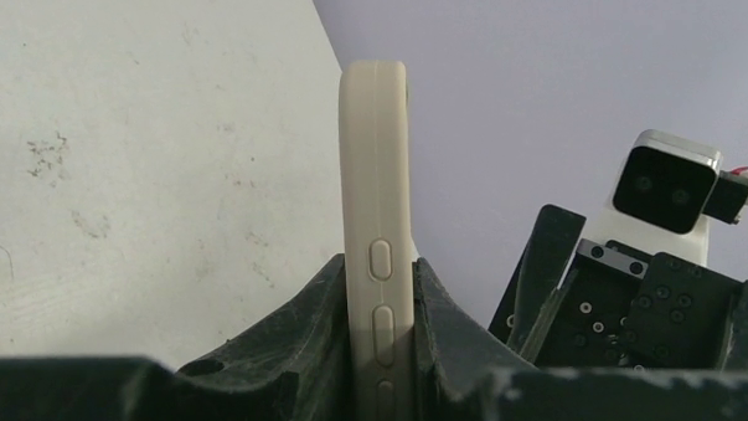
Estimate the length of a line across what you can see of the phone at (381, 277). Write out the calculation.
Physical size ~ 1.2 cm
Edges: (346, 279), (412, 276)
Size in pixels = sqrt((412 - 346)**2 + (279 - 276)**2) = 66 px
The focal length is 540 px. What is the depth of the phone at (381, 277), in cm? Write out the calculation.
Distance from the camera = focal length * physical size / size in pixels = 540 * 1.2 / 66 = 9.8 cm
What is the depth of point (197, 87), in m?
0.470
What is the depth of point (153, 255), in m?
0.359
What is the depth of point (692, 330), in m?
0.245
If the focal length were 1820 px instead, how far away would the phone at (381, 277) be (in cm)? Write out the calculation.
Distance from the camera = focal length * physical size / size in pixels = 1820 * 1.2 / 66 = 33.1 cm
